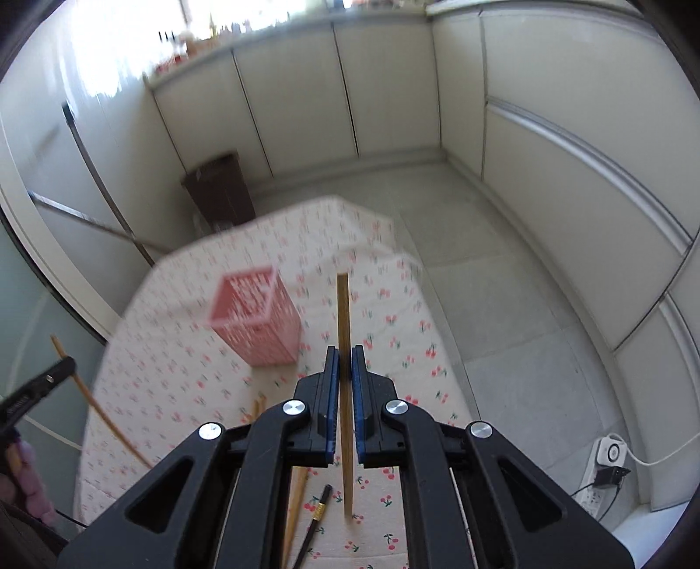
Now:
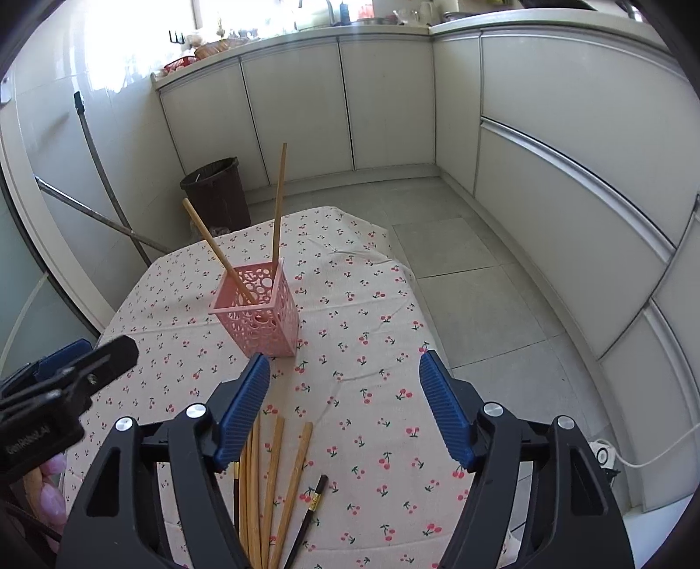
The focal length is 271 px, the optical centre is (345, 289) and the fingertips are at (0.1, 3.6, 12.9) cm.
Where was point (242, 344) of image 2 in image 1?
[241, 352]
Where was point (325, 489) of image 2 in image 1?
[329, 499]
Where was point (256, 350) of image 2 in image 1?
[257, 358]
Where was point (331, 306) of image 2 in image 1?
[334, 307]
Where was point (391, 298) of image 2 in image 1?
[397, 297]
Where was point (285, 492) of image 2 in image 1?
[290, 501]
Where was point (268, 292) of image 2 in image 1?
[264, 301]
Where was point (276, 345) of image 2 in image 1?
[276, 353]
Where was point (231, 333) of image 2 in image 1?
[229, 343]
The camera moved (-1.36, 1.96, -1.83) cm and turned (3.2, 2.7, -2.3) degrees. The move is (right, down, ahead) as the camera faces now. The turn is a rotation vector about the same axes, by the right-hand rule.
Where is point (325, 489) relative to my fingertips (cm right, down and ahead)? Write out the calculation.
Same point in image 1: (329, 499)
Lens distortion: too large to triangulate
Depth: about 21.1 cm
Right of the camera: about -1.9 cm
Down from the camera: about 19.6 cm
Offset = (right, down, depth) - fingertips = (-1.9, 19.6, 21.1) - (0.1, 3.6, 12.9) = (-2.0, 16.0, 8.2) cm
Between the fingers? no
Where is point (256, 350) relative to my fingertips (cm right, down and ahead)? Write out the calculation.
Same point in image 1: (257, 358)
Lens distortion: small
Without the rotation = (257, 358) rotated by (-3.2, -2.7, 2.3) degrees = (238, 372)
Parallax in y = 372 - 350 = 22 px
Pixels from centre = 372 - 289 = 83 px
Depth = (focal length * move down - pixels from centre * move ahead) / parallax = (271 * 1.96 - 83 * (-1.83)) / 22 = (531.16 - (-151.89)) / 22 = 683.05 / 22 = 31.0 cm
Right of the camera: about -10.8 cm
Down from the camera: about 7.4 cm
Offset = (right, down, depth) - fingertips = (-10.8, 7.4, 31.0) - (0.1, 3.6, 12.9) = (-10.9, 3.8, 18.1) cm
Between the fingers? no
